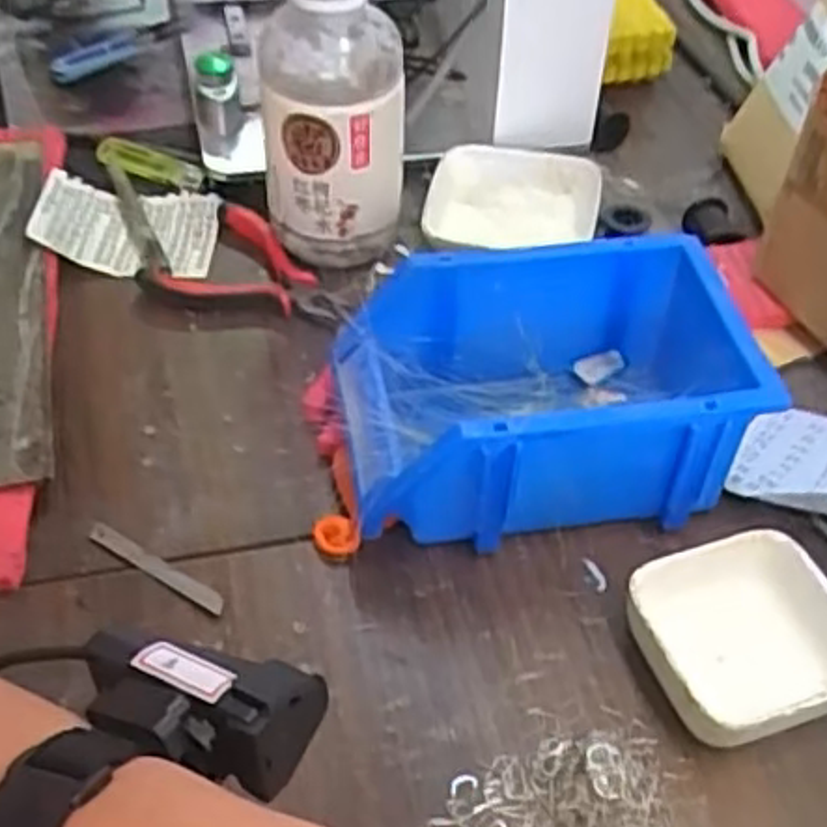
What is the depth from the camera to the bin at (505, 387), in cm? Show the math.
Edge pixels: (335, 398), (790, 398)
Physical span across the view ≈ 21.3 cm
Span in the image = 790 - 335 = 455 px
Focal length ≈ 1040 px
Distance = focal length × physical span / span in the image = 1040 × 21.3 / 455 = 48.7 cm
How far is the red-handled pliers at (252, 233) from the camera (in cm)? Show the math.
Edge pixels: (139, 276), (346, 309)
Physical span across the view ≈ 11.9 cm
Span in the image = √((346 - 139)² + (309 - 276)²) = 210 px
Distance = focal length × physical span / span in the image = 1040 × 11.9 / 210 = 58.9 cm
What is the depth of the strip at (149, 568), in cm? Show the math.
Edge pixels: (90, 528), (224, 609)
Physical span across the view ≈ 7.1 cm
Span in the image = √((224 - 90)² + (609 - 528)²) = 157 px
Distance = focal length × physical span / span in the image = 1040 × 7.1 / 157 = 47.0 cm
